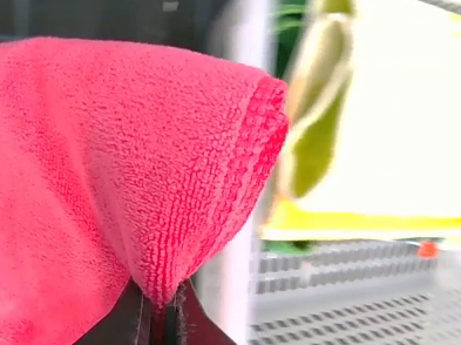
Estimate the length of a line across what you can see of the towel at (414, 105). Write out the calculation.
Actual size: about 12.3 cm
Edge pixels: (408, 216), (420, 1)
Size in the image = sqrt((420 - 408)^2 + (216 - 1)^2) = 215 px
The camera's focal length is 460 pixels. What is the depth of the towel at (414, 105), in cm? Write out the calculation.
Distance = focal length * actual size / size in the image = 460 * 12.3 / 215 = 26.3 cm
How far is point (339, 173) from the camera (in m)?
0.225
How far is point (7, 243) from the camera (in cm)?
17.4
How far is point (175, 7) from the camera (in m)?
0.270
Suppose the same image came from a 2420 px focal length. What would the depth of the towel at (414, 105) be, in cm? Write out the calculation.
Distance = focal length * actual size / size in the image = 2420 * 12.3 / 215 = 138.4 cm
